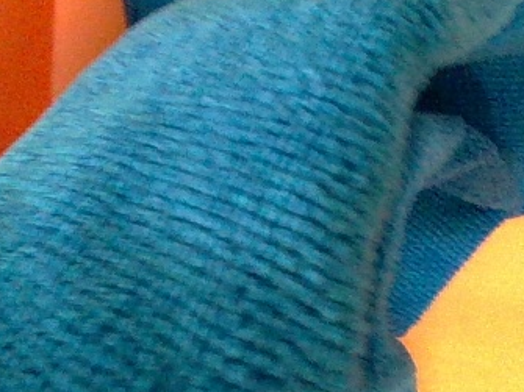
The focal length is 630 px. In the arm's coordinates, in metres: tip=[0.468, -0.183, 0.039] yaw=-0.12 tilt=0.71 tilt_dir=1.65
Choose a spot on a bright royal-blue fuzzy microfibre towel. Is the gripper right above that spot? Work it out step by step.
Bright royal-blue fuzzy microfibre towel: pixel (202, 299)
Spot straight below the gripper: (309, 334)
Offset right in the picture ≈ -0.005 m
Offset up in the picture ≈ 0.007 m
Picture right, in the arm's axes = (cos(yaw), sin(yaw)) = (cos(-0.12), sin(-0.12)) = (0.993, -0.120)
Picture up, in the arm's axes = (-sin(yaw), cos(yaw)) = (0.120, 0.993)
Move = offset right × picture right + offset up × picture up = -0.005 × (0.993, -0.120) + 0.007 × (0.120, 0.993) = (-0.004, 0.008) m
Target = tip + move = (0.468, -0.183) + (-0.004, 0.008) = (0.464, -0.175) m
Length of the move = √((-0.004)² + 0.008²) = 0.009 m
Lined up (within 0.02 m)? 0.009 < 0.02, so yes
